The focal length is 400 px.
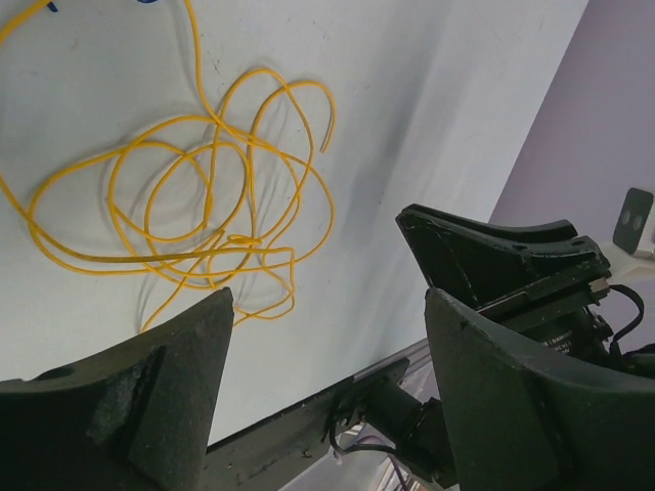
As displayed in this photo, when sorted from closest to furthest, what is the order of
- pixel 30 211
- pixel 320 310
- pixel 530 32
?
pixel 30 211 → pixel 320 310 → pixel 530 32

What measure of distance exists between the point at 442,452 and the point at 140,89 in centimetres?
45.8

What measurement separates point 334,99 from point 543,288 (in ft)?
0.571

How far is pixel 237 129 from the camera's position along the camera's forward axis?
7.84 inches

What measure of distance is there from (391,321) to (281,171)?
12.61 inches

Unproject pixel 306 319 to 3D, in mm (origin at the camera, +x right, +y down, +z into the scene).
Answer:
(-21, 60, 338)

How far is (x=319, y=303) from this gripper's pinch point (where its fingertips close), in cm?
19.6

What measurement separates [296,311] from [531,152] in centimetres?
59.2

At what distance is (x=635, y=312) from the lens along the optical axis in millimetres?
631

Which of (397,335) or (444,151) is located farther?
(397,335)

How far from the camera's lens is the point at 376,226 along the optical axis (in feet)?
1.193

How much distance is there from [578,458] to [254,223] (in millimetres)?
201

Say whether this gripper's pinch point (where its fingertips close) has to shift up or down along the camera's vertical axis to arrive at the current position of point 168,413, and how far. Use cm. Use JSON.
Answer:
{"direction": "down", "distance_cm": 2.0}

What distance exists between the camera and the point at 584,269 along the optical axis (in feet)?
0.775

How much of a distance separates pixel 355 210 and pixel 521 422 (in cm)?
25.9

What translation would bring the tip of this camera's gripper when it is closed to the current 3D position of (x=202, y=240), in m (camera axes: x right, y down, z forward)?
(-0.067, -0.022, 0.064)

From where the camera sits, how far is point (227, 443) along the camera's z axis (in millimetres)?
320

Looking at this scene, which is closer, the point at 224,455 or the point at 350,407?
the point at 224,455

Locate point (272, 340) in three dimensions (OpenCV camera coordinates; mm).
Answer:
(-45, 71, 311)

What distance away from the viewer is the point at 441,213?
11.67 inches

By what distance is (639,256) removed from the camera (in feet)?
0.817

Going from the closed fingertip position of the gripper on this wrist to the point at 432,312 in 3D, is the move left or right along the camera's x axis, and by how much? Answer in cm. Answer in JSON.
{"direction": "right", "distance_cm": 3.6}

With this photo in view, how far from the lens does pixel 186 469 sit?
4.01 inches

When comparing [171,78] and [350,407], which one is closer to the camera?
[171,78]

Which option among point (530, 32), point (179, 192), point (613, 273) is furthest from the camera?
point (530, 32)

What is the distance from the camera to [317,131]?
24.8 centimetres

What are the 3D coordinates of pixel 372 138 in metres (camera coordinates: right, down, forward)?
(0.031, -0.082, 0.299)
